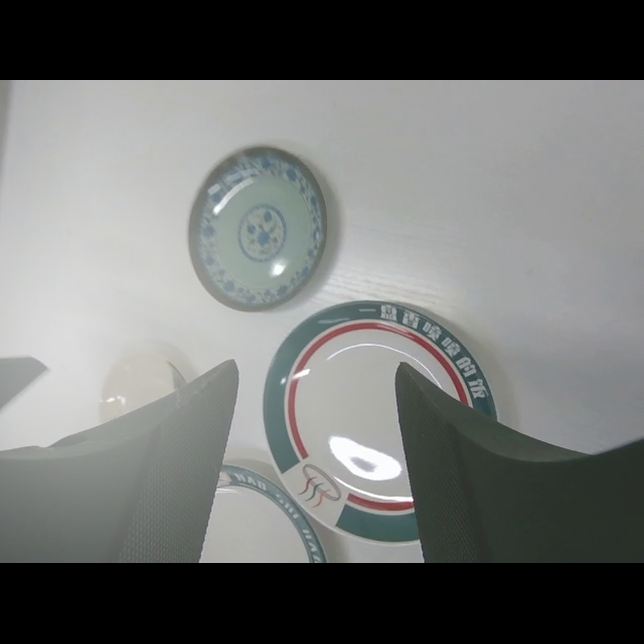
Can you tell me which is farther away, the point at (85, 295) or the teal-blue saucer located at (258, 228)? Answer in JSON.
{"value": "point at (85, 295)"}

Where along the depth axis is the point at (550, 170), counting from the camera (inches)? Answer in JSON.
{"value_in": 10.9}

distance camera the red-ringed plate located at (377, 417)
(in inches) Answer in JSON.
{"value_in": 13.0}

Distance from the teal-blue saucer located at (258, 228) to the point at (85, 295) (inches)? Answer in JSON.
{"value_in": 10.3}

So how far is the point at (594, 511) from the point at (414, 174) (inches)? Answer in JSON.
{"value_in": 12.1}

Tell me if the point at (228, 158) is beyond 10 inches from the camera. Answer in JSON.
{"value": true}

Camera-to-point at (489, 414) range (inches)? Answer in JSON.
{"value_in": 11.1}

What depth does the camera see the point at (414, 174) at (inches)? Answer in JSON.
{"value_in": 12.4}

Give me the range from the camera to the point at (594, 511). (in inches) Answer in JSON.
{"value_in": 1.6}

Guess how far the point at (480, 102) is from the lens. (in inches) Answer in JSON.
{"value_in": 11.5}

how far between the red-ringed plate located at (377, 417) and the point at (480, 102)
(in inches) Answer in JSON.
{"value_in": 10.1}

